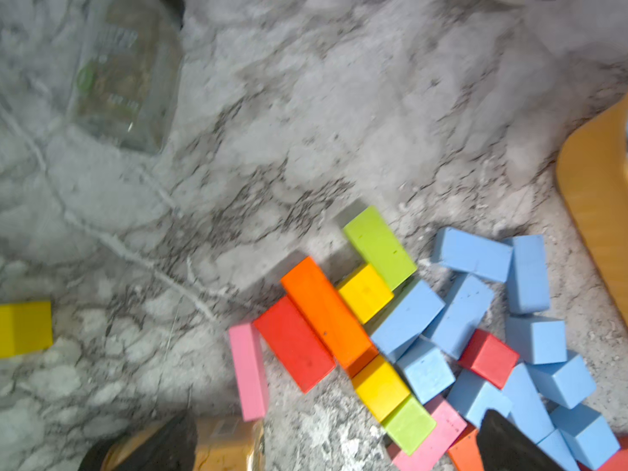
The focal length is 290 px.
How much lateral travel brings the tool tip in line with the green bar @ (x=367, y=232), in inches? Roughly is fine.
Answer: 1in right
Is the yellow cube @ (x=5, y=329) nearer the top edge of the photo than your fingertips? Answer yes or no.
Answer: Yes
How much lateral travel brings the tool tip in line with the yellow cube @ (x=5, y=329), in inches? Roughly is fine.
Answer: 8in left
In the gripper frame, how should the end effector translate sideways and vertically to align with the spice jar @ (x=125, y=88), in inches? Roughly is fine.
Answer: 5in left and 4in up
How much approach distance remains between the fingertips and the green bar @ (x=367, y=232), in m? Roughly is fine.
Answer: 0.14m
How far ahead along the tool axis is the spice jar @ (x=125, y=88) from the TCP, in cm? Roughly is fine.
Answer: 14cm
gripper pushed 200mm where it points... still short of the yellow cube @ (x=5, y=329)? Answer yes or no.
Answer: No
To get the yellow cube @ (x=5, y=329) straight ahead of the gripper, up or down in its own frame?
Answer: Down
